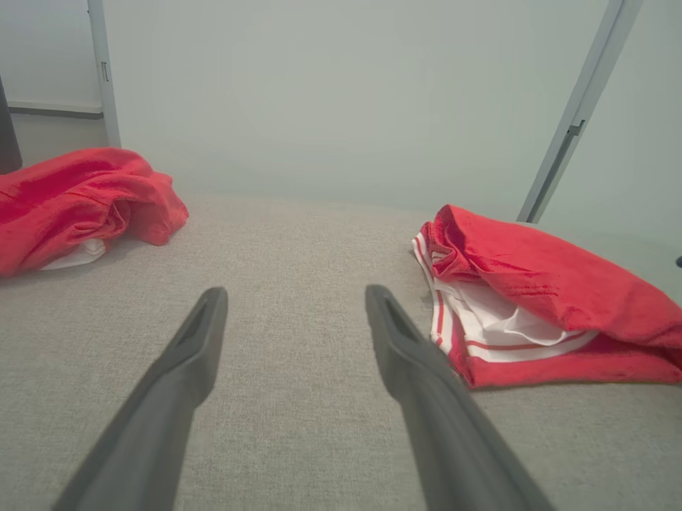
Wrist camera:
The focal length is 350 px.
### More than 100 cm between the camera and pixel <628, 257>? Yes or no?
No.

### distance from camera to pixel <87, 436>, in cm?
17.1 cm.

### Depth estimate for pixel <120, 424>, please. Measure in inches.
2.2 in.

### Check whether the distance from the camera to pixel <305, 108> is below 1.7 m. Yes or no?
Yes.

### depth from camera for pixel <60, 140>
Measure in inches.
73.9 in.

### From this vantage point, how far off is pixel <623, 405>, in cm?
25.5 cm.

